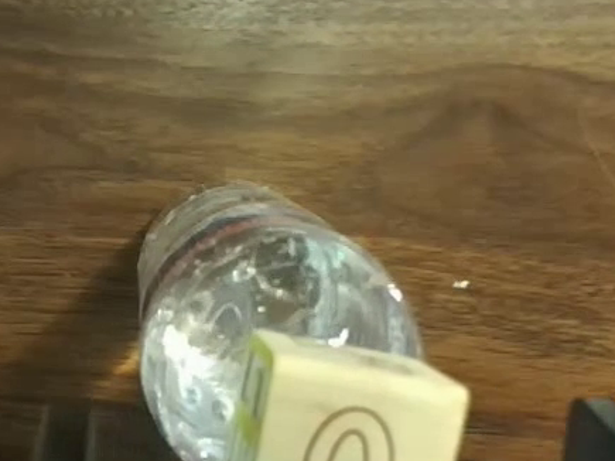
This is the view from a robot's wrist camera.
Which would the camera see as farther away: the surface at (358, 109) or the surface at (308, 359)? The surface at (358, 109).
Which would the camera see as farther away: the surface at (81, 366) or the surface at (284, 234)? The surface at (81, 366).
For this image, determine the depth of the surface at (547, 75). 0.394m.
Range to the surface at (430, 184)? 0.393m.
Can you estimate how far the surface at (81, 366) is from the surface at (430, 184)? 0.146m.
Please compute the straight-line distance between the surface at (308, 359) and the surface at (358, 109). 0.234m.
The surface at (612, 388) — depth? 0.414m.
